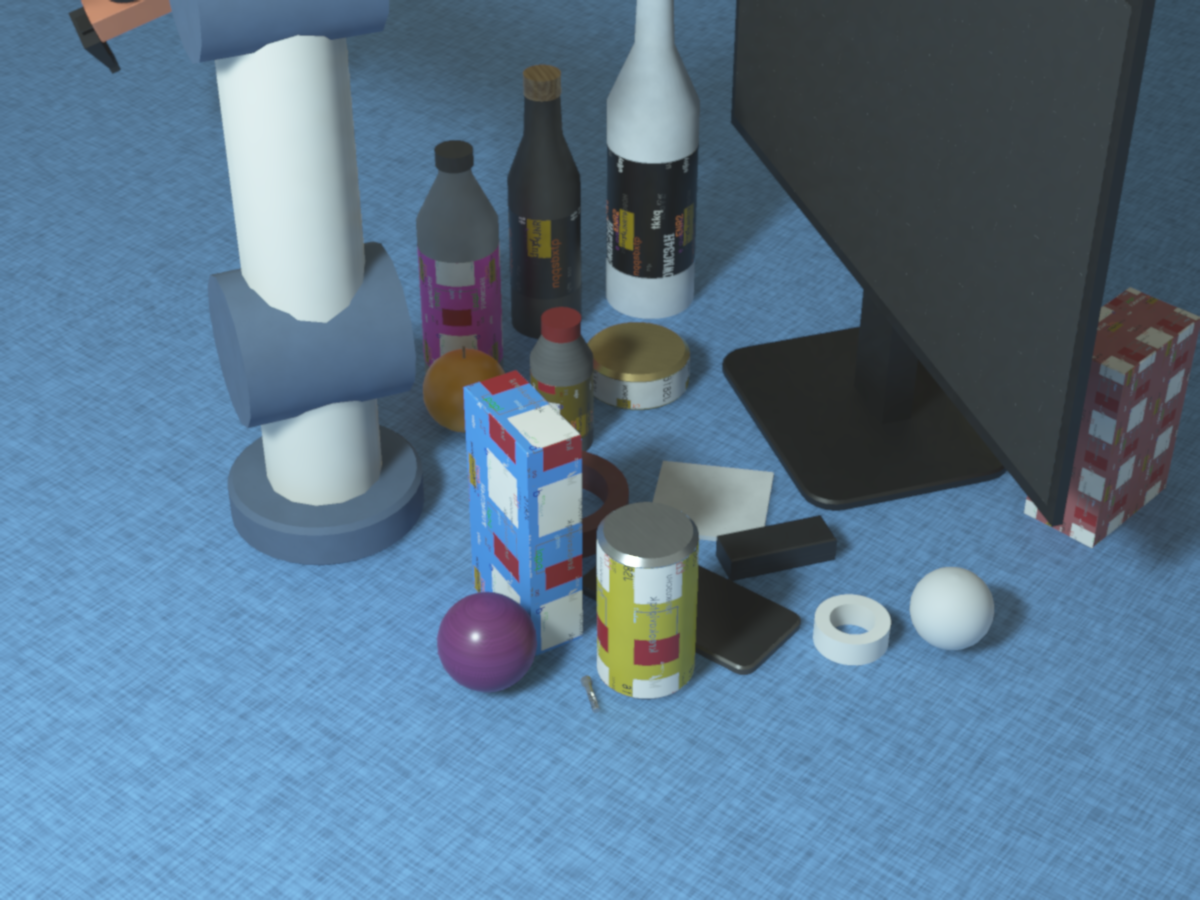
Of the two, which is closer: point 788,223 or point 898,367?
point 898,367

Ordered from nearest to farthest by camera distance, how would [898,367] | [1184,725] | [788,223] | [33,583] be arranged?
[1184,725], [33,583], [898,367], [788,223]

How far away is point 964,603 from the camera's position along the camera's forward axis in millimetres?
1341

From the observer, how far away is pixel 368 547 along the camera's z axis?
1447mm

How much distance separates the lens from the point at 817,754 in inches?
51.04

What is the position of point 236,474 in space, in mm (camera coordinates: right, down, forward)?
(-268, 18, 1479)

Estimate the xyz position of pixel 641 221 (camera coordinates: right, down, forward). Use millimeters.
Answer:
(34, -189, 1658)

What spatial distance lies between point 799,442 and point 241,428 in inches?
17.32

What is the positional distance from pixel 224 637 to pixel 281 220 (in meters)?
0.295

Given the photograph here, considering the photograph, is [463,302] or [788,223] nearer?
[463,302]

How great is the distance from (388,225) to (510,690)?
2.073 ft

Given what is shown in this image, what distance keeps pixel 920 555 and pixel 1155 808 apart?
10.82 inches

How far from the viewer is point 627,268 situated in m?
1.691

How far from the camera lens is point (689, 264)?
1.703m

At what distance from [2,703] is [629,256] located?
0.641 metres

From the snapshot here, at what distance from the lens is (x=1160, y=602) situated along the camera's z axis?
4.649 ft

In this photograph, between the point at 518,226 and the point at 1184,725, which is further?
the point at 518,226

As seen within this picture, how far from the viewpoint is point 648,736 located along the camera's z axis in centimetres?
130.9

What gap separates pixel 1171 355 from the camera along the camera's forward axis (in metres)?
1.419

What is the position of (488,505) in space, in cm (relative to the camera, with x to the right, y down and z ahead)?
(-7.5, 3.8, 135.3)

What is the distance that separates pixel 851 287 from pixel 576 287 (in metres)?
0.253

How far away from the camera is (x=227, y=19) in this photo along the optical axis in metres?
1.204

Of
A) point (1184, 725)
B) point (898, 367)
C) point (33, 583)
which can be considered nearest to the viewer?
point (1184, 725)
